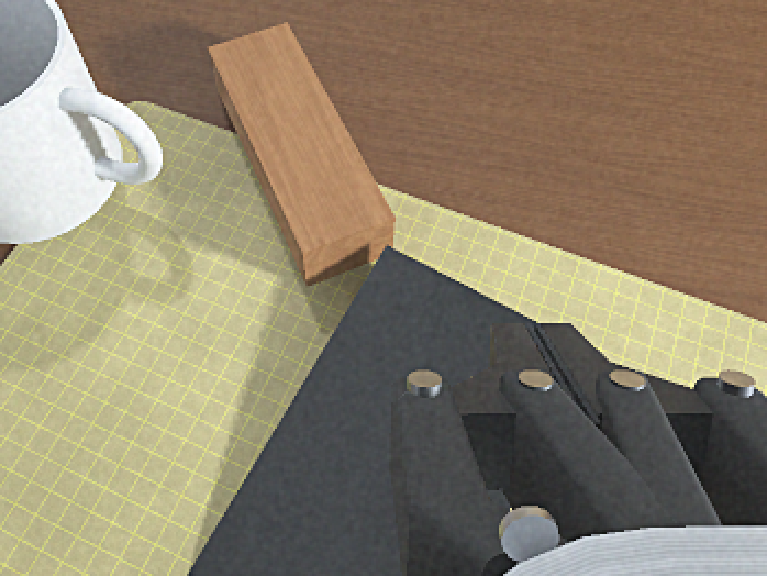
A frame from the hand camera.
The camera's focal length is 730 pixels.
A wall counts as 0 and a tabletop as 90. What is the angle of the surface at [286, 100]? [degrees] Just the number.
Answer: 90
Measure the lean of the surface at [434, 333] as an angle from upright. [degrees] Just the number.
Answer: 81
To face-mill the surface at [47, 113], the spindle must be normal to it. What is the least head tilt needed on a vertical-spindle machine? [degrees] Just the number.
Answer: 90
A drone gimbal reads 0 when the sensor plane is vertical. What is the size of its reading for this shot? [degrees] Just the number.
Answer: 64
